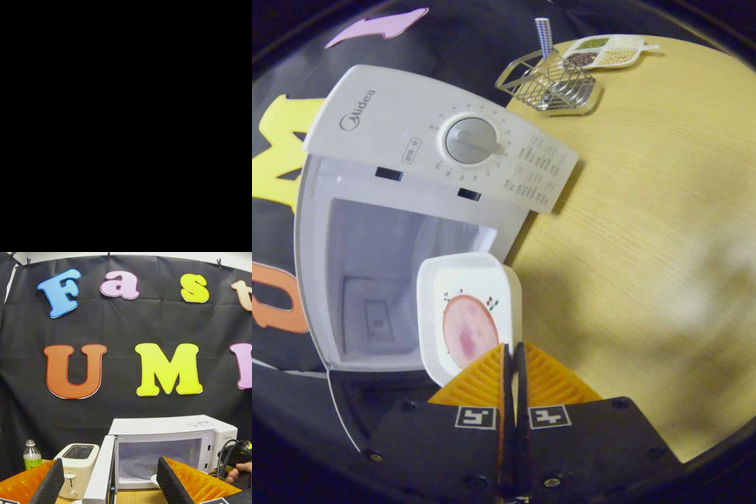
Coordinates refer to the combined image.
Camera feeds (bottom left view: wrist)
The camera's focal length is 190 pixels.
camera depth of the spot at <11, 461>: 81 cm
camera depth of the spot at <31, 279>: 92 cm
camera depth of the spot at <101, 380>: 90 cm
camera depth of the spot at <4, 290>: 81 cm
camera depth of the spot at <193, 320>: 97 cm
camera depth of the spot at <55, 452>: 84 cm
